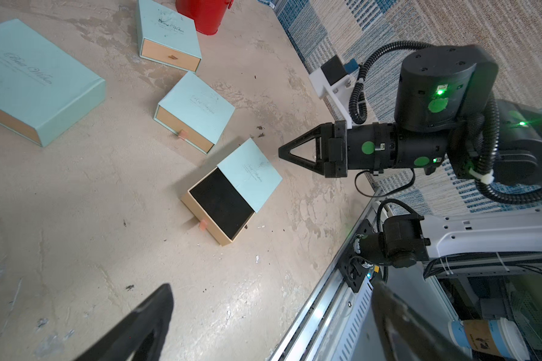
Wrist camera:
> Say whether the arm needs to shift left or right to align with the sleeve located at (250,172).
left
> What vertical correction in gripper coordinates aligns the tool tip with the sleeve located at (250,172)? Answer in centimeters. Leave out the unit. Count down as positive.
5.4
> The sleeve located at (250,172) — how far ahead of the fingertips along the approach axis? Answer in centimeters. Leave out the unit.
23.0
